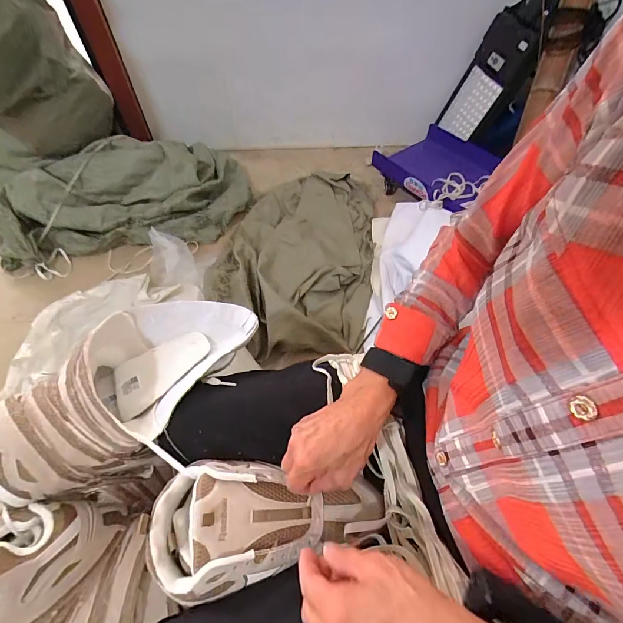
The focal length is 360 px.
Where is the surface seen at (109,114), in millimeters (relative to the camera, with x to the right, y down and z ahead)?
(-647, -632, 1158)

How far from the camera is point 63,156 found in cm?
108.2

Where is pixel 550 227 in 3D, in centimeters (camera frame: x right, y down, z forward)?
(12.8, -4.5, 19.0)

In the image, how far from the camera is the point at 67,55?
993 millimetres

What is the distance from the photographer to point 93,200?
1.037 meters

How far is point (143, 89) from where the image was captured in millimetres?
1300

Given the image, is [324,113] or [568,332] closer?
[568,332]

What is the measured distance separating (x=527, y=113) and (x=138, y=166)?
122.2 cm

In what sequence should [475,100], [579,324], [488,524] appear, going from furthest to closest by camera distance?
[475,100] → [488,524] → [579,324]

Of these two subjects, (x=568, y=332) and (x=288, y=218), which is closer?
(x=568, y=332)

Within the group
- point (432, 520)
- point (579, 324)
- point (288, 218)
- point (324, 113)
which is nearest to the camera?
point (579, 324)

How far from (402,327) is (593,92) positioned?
213mm

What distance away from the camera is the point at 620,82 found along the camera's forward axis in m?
0.178

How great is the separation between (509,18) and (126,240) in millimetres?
1339

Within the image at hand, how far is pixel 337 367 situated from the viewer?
0.440 m

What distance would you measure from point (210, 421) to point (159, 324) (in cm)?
17.7

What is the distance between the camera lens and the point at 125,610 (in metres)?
0.374

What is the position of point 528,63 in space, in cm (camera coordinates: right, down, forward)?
(66.8, -76.3, 109.7)

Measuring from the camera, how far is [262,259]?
3.017 feet

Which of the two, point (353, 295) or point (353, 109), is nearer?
point (353, 295)

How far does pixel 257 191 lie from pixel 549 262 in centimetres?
118.9

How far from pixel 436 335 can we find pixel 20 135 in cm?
120.5

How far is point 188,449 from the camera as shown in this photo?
1.314 ft
